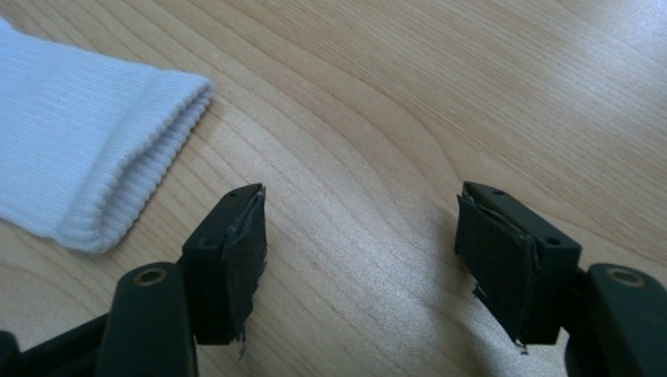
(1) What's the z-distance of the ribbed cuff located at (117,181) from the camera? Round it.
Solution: about 0.10 meters
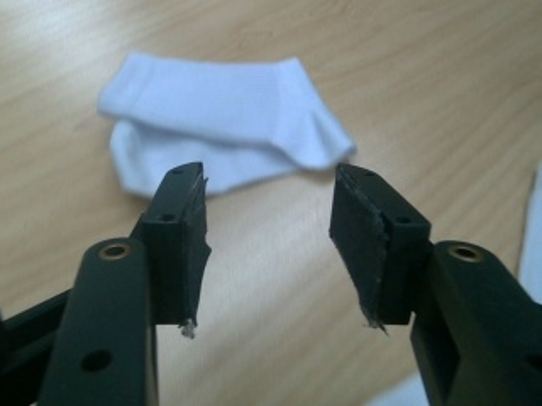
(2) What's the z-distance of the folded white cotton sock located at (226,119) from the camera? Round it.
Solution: about 0.22 meters
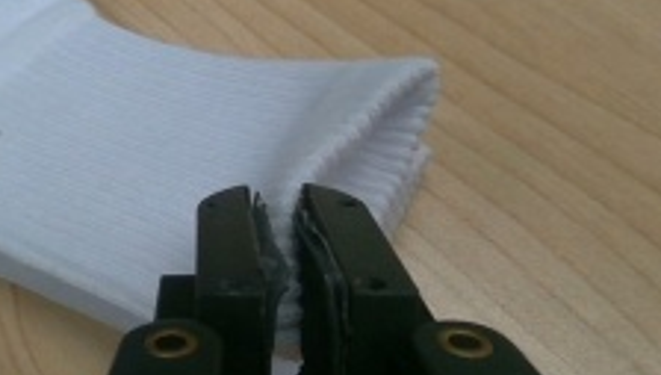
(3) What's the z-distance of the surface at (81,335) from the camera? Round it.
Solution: about 0.15 meters
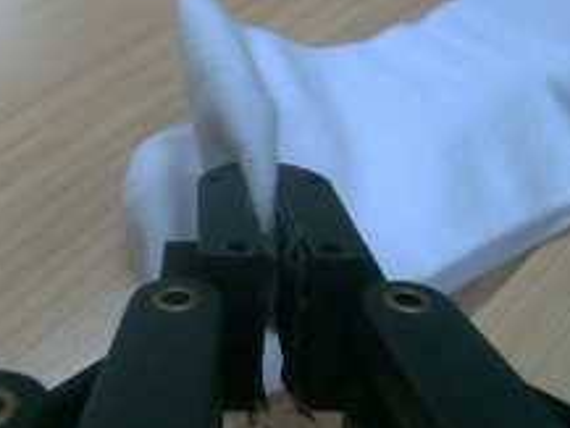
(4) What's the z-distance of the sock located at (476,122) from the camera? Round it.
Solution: about 0.18 meters
